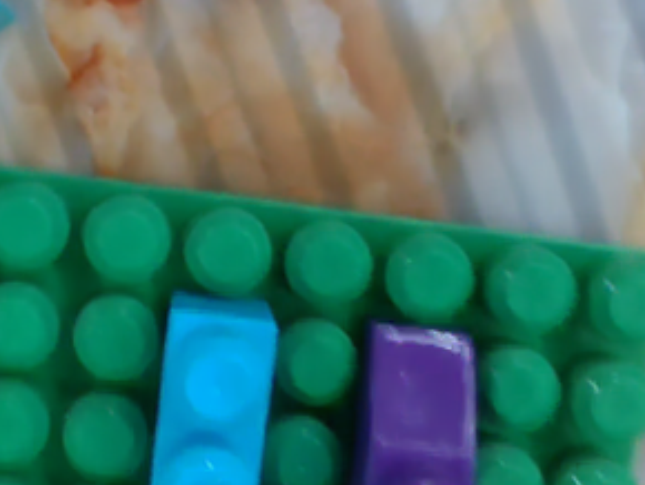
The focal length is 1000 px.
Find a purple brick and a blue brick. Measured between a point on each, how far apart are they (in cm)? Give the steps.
Purple brick: pixel (414, 439), depth: about 29.9 cm
Blue brick: pixel (214, 401), depth: about 28.7 cm
Offset in the image plane: about 6.1 cm
Depth offset = 29.9 - 28.7 = 1.2 cm
Distance = sqrt(offset in the image plane^2 + depth offset^2) = sqrt(6.1^2 + 1.2^2) = 6.2 cm
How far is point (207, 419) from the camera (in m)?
0.289
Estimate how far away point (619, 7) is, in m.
0.349
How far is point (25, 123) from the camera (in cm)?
34.7
